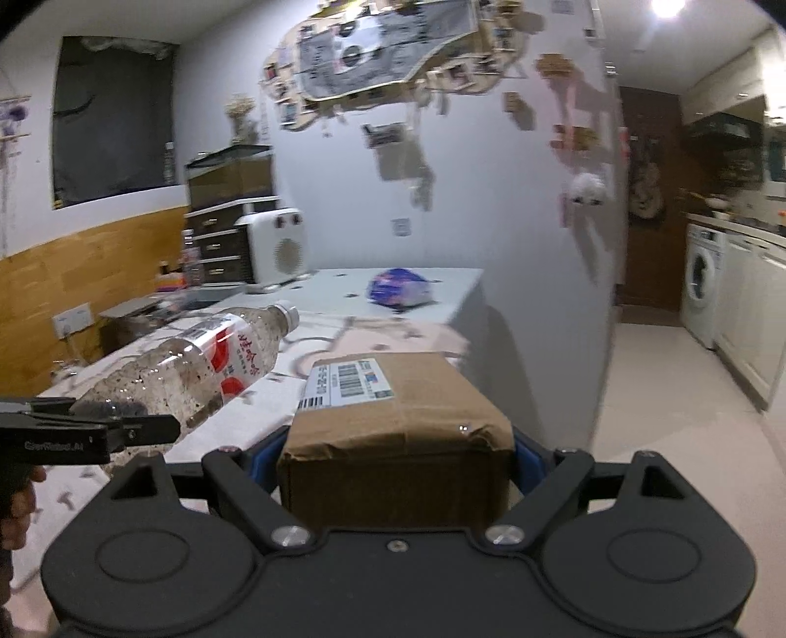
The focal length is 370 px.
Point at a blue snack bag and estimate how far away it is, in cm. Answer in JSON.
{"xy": [397, 286], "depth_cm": 75.0}
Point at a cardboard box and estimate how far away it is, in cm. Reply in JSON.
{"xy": [407, 446], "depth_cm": 10.1}
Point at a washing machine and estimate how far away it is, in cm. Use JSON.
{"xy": [705, 242], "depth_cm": 185.3}
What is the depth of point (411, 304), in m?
0.752
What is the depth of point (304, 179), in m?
1.201
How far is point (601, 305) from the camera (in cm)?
100.0
